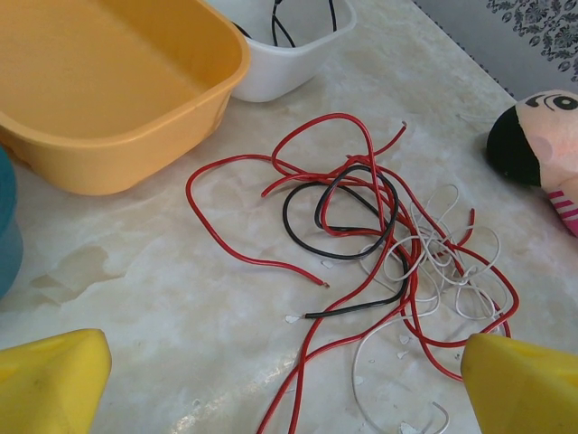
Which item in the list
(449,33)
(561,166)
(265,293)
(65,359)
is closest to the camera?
(65,359)

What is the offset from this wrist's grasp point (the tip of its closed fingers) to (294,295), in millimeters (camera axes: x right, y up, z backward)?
(7, -15, -141)

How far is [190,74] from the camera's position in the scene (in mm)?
290

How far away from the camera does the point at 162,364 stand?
0.616 feet

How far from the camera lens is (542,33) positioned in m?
0.531

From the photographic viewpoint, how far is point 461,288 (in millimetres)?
284

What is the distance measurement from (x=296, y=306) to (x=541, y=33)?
593 millimetres

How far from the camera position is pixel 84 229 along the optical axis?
0.695ft

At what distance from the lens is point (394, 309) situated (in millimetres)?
250

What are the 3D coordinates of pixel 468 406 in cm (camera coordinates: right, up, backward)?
(12.2, -12.3, -23.1)

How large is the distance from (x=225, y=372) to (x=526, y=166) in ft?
1.133

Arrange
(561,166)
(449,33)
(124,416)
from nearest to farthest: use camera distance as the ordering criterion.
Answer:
(124,416)
(561,166)
(449,33)

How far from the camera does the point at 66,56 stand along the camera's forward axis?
27.1 cm

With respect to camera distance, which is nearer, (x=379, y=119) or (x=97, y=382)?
(x=97, y=382)

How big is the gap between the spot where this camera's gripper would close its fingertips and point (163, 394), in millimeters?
120

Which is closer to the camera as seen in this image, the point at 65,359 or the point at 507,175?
the point at 65,359

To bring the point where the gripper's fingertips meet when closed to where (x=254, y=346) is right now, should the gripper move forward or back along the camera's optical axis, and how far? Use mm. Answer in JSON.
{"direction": "forward", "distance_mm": 114}

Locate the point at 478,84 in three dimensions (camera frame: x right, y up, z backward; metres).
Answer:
(0.275, 0.191, -0.496)

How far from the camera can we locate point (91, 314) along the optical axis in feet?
0.620

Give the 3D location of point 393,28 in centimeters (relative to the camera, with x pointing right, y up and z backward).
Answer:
(15.7, 27.2, -50.1)

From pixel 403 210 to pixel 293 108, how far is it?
0.456 feet

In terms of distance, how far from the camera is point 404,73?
44.1cm

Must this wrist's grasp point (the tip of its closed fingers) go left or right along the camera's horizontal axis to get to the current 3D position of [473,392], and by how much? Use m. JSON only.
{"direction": "right", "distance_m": 0.048}

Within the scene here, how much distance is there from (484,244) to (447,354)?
124mm

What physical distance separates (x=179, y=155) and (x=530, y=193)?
0.378 meters

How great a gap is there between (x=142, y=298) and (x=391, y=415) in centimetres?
16.3

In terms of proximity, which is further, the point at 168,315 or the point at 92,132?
the point at 92,132
